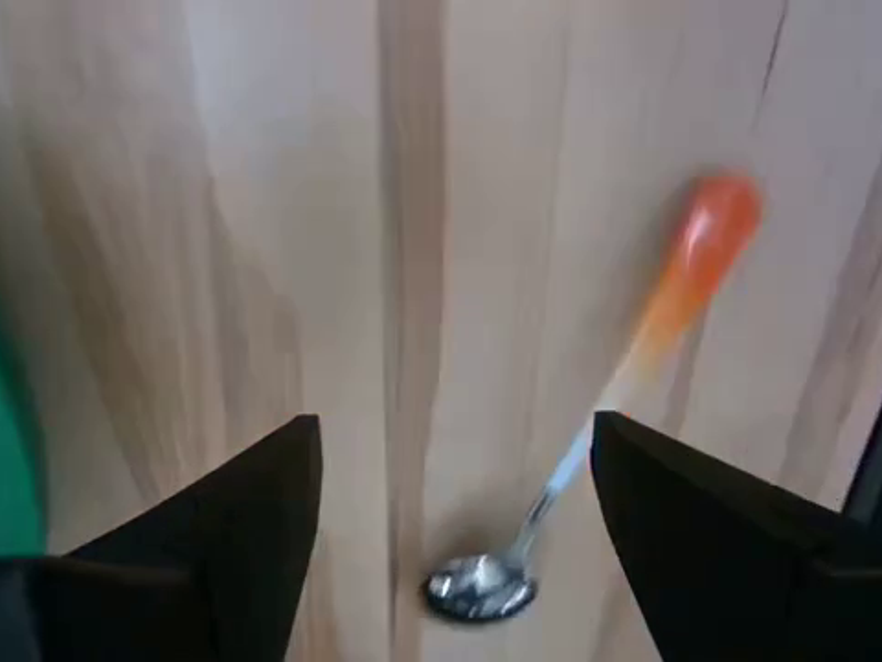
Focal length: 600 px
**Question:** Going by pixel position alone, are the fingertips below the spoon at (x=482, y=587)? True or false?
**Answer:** False

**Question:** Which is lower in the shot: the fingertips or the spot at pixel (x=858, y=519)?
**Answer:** The spot at pixel (x=858, y=519)

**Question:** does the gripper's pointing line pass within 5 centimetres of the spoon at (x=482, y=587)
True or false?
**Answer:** False

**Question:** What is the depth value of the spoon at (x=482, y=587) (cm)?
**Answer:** 21.2 centimetres

